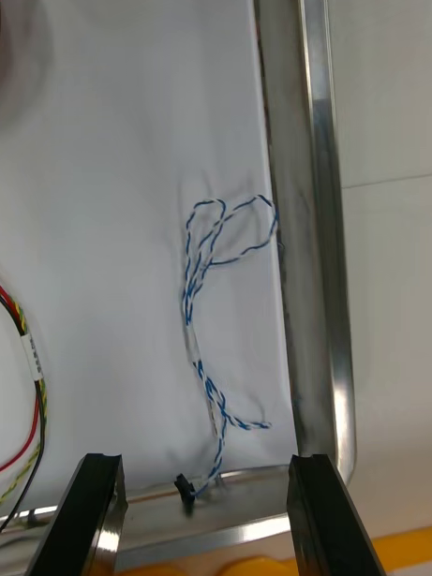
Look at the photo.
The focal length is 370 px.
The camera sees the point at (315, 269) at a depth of 16.8 cm.
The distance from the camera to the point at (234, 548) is 22.6 cm.
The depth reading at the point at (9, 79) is 15.5 cm.
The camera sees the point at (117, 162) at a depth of 16.8 cm.
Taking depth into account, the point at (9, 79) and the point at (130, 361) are 13.9 cm apart.
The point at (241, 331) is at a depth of 19.4 cm.
